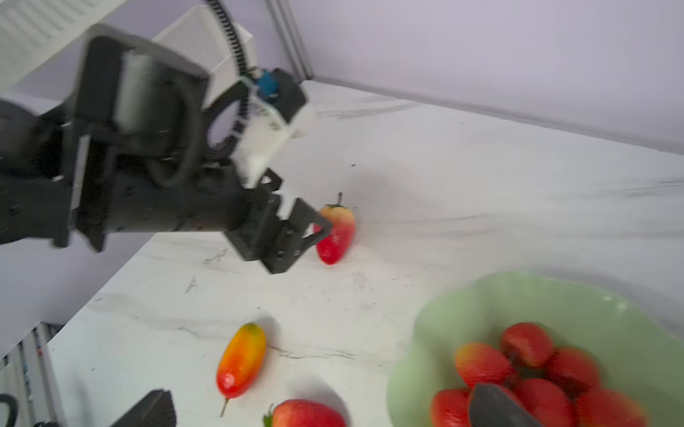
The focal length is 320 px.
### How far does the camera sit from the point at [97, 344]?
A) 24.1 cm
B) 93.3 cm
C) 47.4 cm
C) 47.4 cm

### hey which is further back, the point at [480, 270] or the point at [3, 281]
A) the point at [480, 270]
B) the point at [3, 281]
B) the point at [3, 281]

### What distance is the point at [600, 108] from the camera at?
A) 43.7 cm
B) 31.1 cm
A) 43.7 cm

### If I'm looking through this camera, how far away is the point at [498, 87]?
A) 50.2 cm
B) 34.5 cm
A) 50.2 cm

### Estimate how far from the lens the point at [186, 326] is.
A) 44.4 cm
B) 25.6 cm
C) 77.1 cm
A) 44.4 cm

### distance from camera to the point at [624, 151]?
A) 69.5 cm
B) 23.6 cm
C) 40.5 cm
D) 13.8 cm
C) 40.5 cm

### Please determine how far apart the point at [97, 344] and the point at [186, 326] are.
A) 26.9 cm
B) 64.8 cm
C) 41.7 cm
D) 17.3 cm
D) 17.3 cm

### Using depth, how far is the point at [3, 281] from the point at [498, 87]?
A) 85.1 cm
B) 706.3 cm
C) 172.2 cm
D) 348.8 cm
A) 85.1 cm

